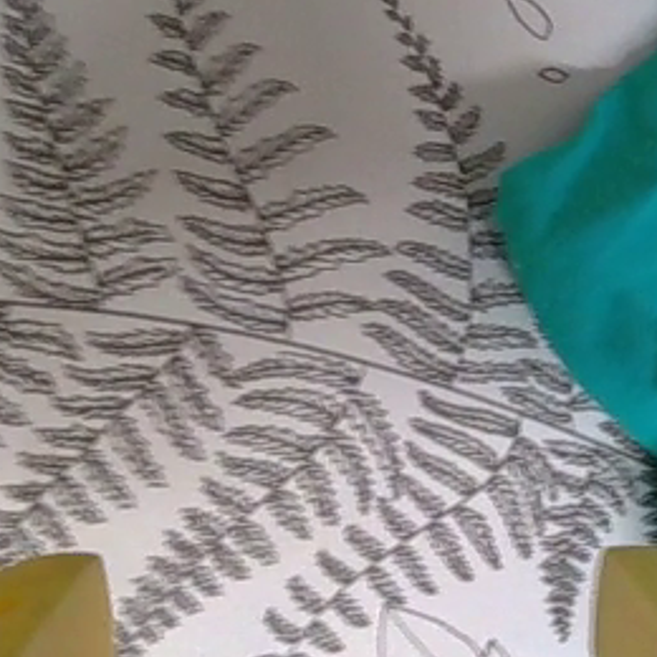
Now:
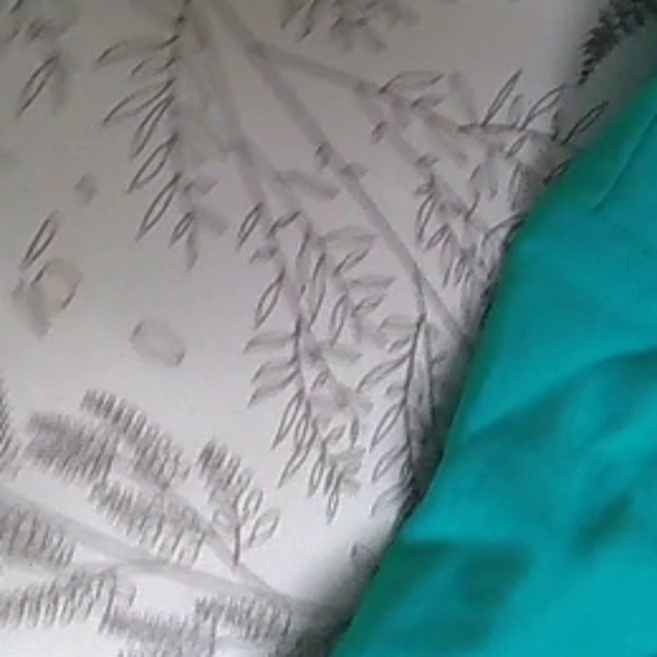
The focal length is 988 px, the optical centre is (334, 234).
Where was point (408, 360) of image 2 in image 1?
out of view
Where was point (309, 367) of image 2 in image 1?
out of view
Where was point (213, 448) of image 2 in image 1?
out of view
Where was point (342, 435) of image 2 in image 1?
out of view
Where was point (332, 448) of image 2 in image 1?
out of view
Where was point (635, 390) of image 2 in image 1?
out of view
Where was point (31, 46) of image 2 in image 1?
out of view
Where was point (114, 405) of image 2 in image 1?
out of view
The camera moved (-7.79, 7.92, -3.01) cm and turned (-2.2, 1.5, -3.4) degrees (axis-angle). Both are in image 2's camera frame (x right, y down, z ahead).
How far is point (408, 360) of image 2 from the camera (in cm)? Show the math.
Match in image 1: out of view, so can't triangulate
Estimated depth ≈ 15.2 cm
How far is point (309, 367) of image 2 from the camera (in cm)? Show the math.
Match in image 1: out of view, so can't triangulate
Estimated depth ≈ 14.7 cm
